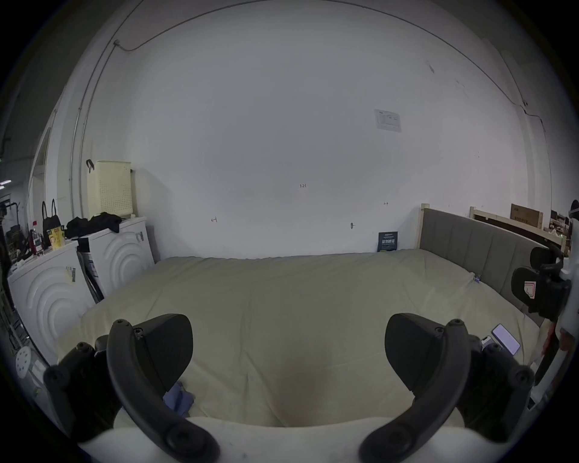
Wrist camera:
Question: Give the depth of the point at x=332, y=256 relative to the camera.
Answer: ~109.3 cm

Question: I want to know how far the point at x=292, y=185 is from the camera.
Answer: ~111.1 cm

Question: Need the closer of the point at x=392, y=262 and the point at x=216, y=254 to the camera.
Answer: The point at x=392, y=262

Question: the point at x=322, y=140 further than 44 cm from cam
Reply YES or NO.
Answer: YES

